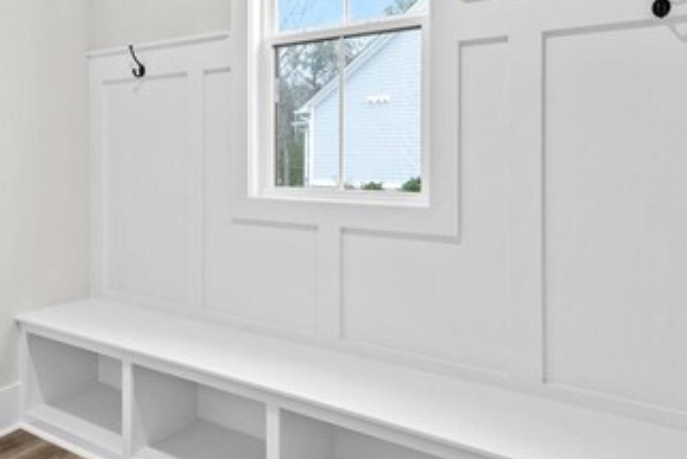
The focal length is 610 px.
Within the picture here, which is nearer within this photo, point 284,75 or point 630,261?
point 630,261

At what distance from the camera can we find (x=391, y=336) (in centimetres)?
220

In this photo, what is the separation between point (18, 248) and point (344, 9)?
1.69 m

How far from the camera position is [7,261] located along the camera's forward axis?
2431 millimetres

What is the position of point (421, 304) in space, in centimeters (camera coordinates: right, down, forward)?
(23, 23, 213)

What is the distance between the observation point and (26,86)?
2.44m

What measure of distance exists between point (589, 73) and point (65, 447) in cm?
230

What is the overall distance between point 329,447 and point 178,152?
1288mm

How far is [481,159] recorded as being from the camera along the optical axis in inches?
78.8

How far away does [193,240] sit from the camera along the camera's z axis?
2.55 m

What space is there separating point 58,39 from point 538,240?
2.15 m

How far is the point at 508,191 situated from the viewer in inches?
77.3

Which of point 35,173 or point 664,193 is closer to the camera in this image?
point 664,193

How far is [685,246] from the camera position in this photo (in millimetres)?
1816

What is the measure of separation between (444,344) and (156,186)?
136cm

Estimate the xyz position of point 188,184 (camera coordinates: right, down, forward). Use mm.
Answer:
(-664, -191, 2541)

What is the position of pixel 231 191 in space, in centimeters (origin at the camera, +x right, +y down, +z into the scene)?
(-46, -16, 243)

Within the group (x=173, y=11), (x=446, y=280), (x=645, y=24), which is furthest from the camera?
(x=173, y=11)

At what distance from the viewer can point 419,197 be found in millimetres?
2158

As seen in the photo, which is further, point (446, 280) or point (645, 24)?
point (446, 280)

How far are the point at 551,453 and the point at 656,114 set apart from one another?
0.91 meters

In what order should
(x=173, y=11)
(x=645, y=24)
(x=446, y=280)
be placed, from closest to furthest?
(x=645, y=24), (x=446, y=280), (x=173, y=11)

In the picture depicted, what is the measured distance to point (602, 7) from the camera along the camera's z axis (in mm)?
1804
